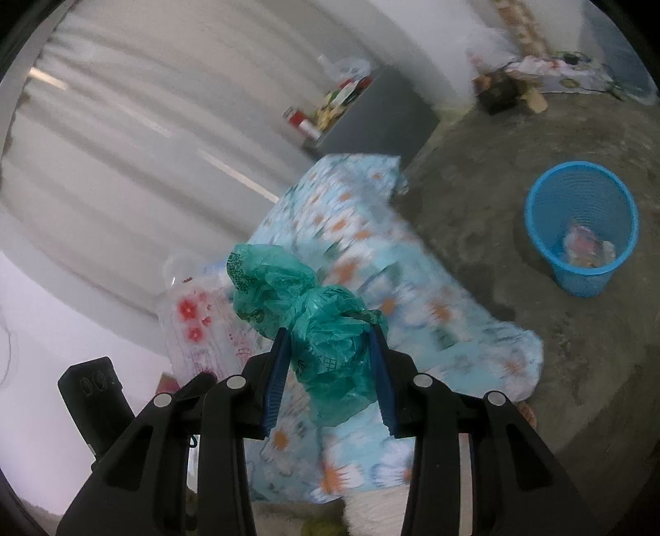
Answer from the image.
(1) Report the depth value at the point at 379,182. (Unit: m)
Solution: 0.592 metres
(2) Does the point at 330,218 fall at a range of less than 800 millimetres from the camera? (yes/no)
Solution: Yes
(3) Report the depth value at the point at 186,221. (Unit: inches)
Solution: 47.6 inches
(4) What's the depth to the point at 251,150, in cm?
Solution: 110.9 centimetres
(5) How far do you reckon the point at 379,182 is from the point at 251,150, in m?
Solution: 0.812 metres
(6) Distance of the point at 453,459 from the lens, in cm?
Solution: 4.3 centimetres
